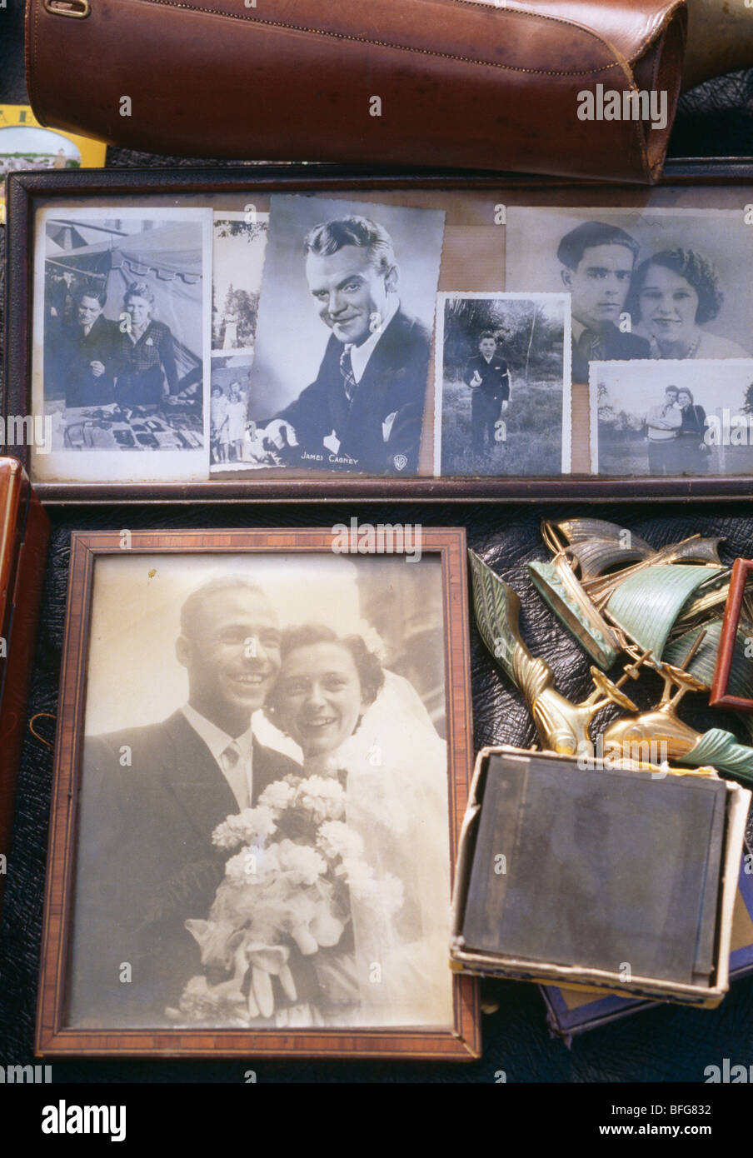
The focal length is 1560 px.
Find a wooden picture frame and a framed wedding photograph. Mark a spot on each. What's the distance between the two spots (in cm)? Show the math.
Wooden picture frame: at (77, 781), depth ≈ 78.8 cm
Framed wedding photograph: at (258, 797), depth ≈ 78.5 cm
Gap in the image plane ≈ 9.2 cm
Depth gap = 78.8 - 78.5 = 0.3 cm
Straight-line distance = √(gap in the image plane² + depth gap²) = √(9.2² + 0.3²) = 9.2 cm
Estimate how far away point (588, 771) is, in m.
0.756
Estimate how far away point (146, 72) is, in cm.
80.6
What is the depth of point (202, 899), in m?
0.772
